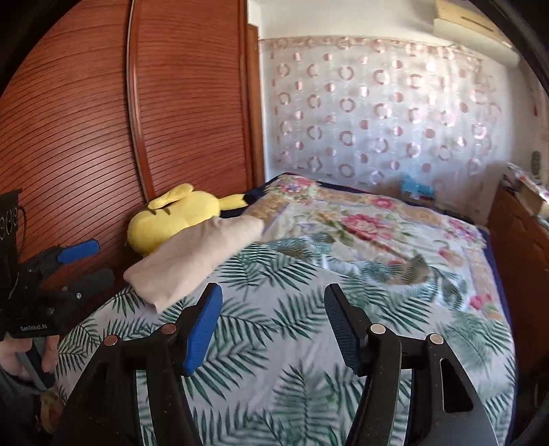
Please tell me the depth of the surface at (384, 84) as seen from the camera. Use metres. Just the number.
1.319
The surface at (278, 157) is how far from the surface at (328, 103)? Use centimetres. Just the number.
83.5
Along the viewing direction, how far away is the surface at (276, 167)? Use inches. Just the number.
92.2
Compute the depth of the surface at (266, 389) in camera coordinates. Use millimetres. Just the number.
218
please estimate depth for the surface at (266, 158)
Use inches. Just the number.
92.6
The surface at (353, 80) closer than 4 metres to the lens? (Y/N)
Y
